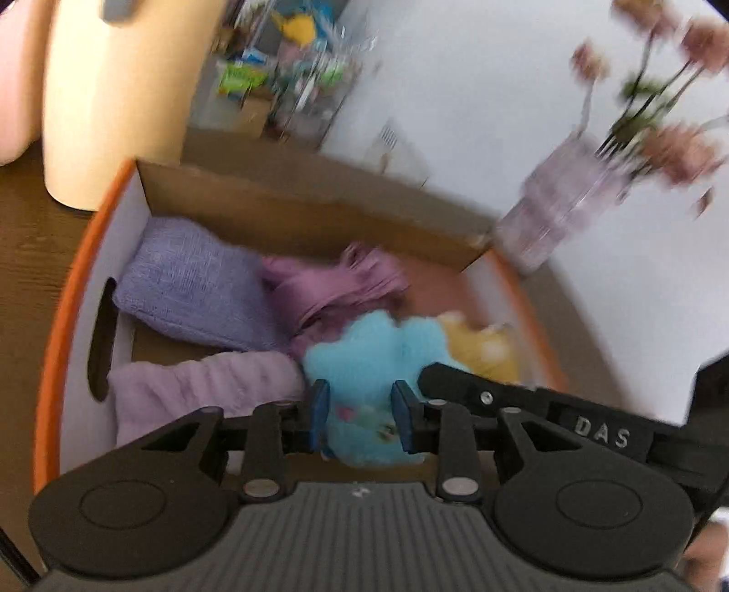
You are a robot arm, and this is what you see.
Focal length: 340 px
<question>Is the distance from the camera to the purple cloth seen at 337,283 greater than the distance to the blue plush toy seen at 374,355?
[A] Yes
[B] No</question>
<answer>[A] Yes</answer>
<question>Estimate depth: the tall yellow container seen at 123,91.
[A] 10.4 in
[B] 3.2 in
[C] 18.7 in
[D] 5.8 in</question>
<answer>[D] 5.8 in</answer>
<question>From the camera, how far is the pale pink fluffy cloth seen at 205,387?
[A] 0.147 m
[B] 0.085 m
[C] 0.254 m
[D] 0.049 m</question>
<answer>[A] 0.147 m</answer>
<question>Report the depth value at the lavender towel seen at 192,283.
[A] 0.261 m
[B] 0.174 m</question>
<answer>[B] 0.174 m</answer>
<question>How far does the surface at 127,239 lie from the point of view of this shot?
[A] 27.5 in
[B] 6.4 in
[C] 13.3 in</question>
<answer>[B] 6.4 in</answer>
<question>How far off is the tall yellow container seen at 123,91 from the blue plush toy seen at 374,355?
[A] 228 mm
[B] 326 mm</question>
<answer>[A] 228 mm</answer>
